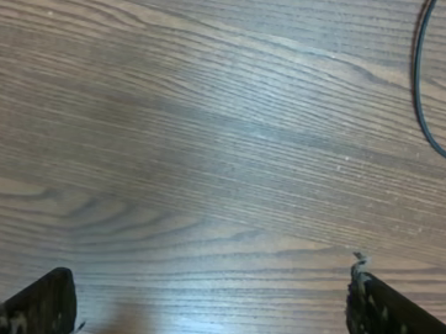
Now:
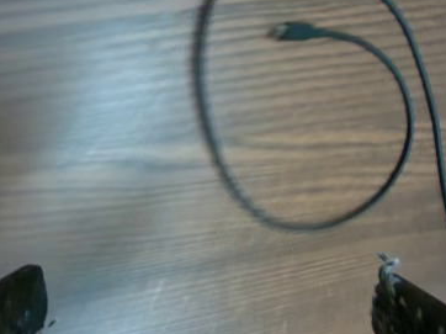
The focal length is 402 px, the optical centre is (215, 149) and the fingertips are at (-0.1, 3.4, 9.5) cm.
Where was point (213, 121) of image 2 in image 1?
[420, 61]
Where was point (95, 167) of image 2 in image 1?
[336, 63]
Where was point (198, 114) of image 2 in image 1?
[412, 53]
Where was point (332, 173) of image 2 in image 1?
out of view
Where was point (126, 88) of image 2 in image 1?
[371, 20]
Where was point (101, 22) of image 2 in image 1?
out of view
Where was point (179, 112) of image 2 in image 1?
[399, 48]
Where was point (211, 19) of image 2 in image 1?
out of view
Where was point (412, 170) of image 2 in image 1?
out of view
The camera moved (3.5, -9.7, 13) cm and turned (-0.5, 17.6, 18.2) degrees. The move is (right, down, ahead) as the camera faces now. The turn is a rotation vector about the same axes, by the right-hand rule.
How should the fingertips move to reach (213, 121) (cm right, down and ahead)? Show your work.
Same point in image 1: (420, 61)
Lens distortion: small
With the camera's turn undone = (420, 61) rotated by (0.5, -17.6, -18.2) degrees = (250, 29)
Disparity in y = 29 − 121 = -92 px
Pixels from centre = 29 − 149 = -120 px
Depth = (focal length × move down − pixels from centre × move ahead) ÷ disparity = (402 × (-9.7) − (-120) × 13) ÷ (-92) = (-3899.4 − (-1560)) ÷ (-92) = -2339.4 ÷ (-92) = 25.4 cm
Right of the camera = (x − centre x) × depth ÷ focal length = (213 − 215) × 25.4 ÷ 402 = -0.1 cm
Down from the camera = (y − centre y) × depth ÷ focal length = (121 − 149) × 25.4 ÷ 402 = -1.8 cm
Offset = (right, down, depth) − fingertips = (-0.1, -1.8, 25.4) − (-0.1, 3.4, 9.5) = (0.0, -5.2, 15.9) cm
Between the fingers? no
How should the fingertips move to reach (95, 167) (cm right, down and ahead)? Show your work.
Same point in image 1: (336, 63)
Lens distortion: small
With the camera's turn undone = (336, 63) rotated by (0.5, -17.6, -18.2) degrees = (179, 49)
Disparity in y = 49 − 167 = -118 px
Pixels from centre = 49 − 149 = -100 px
Depth = (focal length × move down − pixels from centre × move ahead) ÷ disparity = (402 × (-9.7) − (-100) × 13) ÷ (-118) = (-3899.4 − (-1300)) ÷ (-118) = -2599.4 ÷ (-118) = 22.0 cm
Right of the camera = (x − centre x) × depth ÷ focal length = (95 − 215) × 22.0 ÷ 402 = -6.6 cm
Down from the camera = (y − centre y) × depth ÷ focal length = (167 − 149) × 22.0 ÷ 402 = 1.0 cm
Offset = (right, down, depth) − fingertips = (-6.6, 1.0, 22.0) − (-0.1, 3.4, 9.5) = (-6.5, -2.4, 12.5) cm
Between the fingers? no
